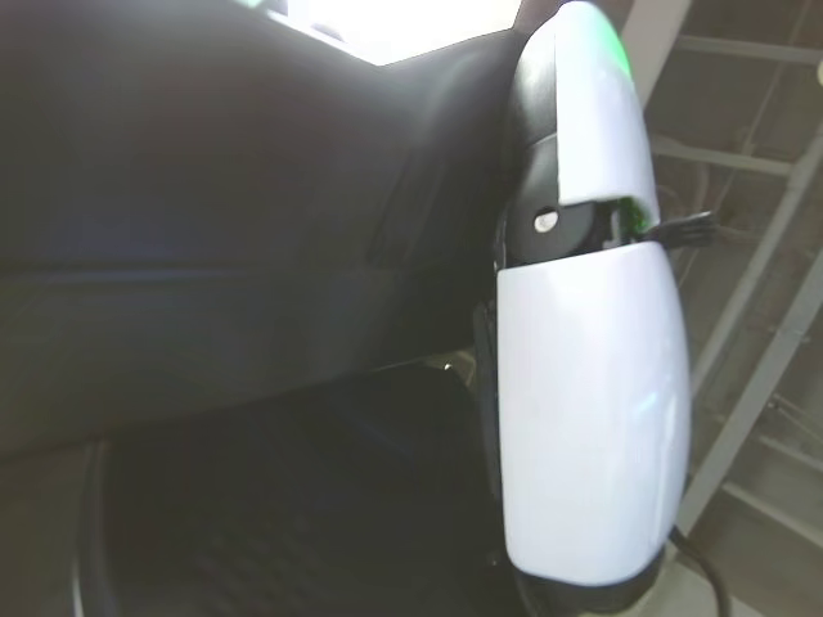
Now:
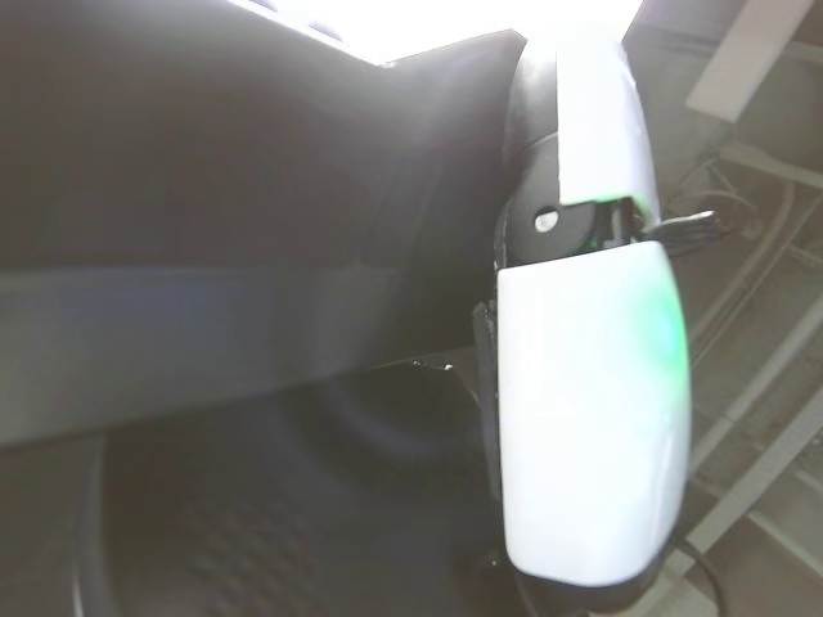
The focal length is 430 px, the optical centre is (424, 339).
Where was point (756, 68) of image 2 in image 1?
[653, 63]
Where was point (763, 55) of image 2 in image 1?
[657, 51]
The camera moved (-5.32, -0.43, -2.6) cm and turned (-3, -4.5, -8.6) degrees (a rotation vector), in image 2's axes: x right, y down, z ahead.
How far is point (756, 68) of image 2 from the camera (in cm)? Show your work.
In image 1: (653, 63)
Lens distortion: too large to triangulate
Depth ≈ 156.2 cm
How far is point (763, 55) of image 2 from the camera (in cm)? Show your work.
In image 1: (657, 51)
Lens distortion: too large to triangulate
Depth ≈ 154.4 cm
